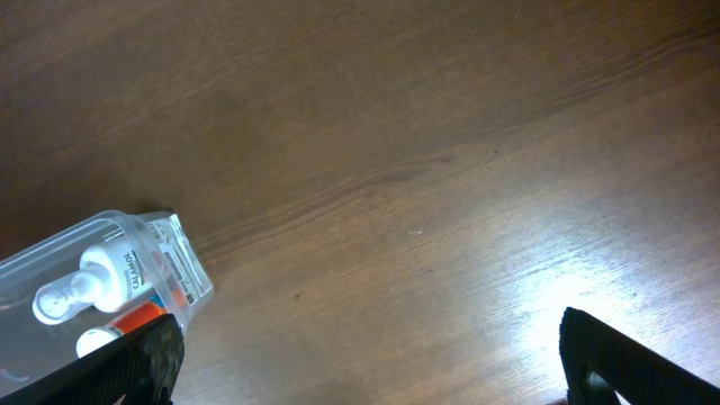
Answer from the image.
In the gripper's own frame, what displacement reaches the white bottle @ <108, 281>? left: 8.4 inches / down: 4.7 inches / forward: 7.1 inches
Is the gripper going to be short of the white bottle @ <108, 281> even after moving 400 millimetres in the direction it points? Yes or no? no
